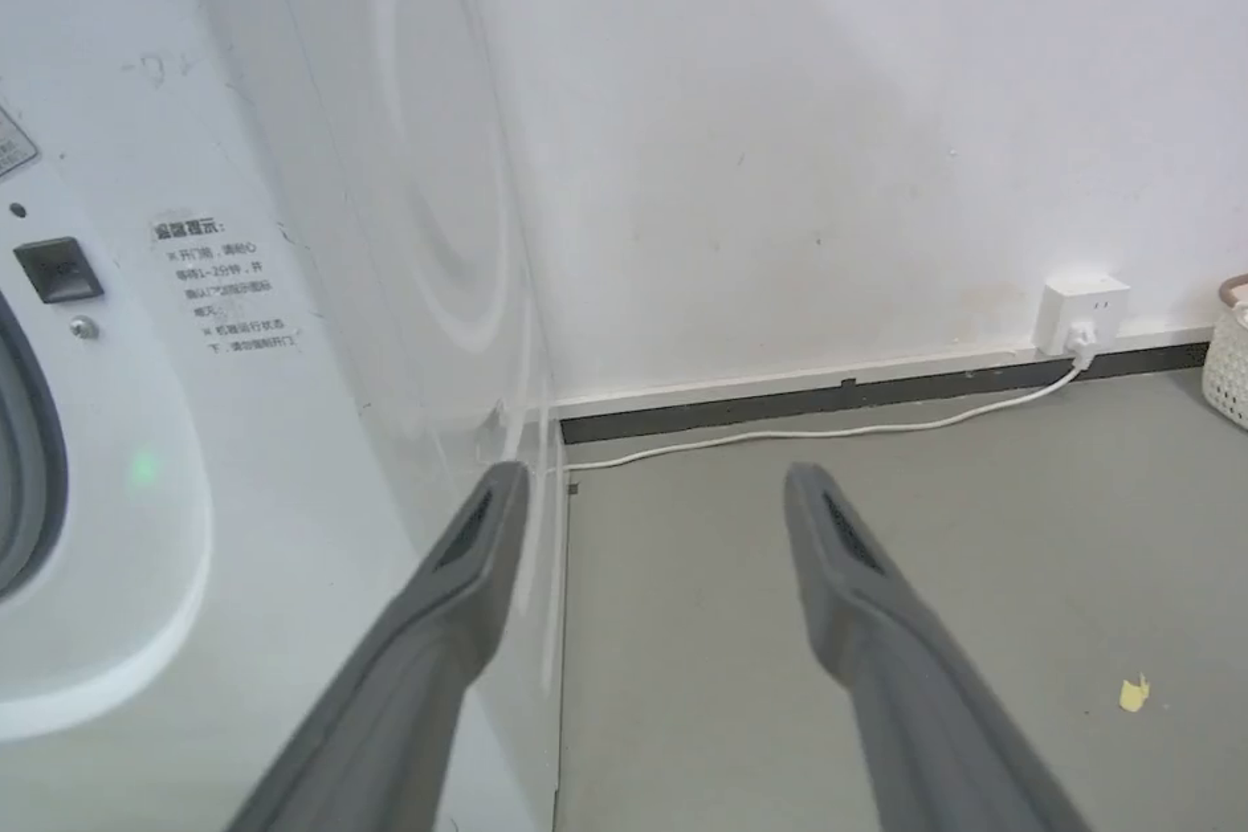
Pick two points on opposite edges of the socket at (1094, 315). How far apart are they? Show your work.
Real size: about 11.0 cm
Endpoints: (1039, 315), (1124, 315)
Apparent size = 1124 - 1039 = 85 px
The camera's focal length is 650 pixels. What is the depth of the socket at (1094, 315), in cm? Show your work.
Distance = focal length * real size / apparent size = 650 * 11.0 / 85 = 84.1 cm
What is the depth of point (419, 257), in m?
0.33
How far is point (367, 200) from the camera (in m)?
0.26
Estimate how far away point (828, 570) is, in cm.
8.6
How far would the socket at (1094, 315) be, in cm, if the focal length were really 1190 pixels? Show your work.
Distance = focal length * real size / apparent size = 1190 * 11.0 / 85 = 154.0 cm
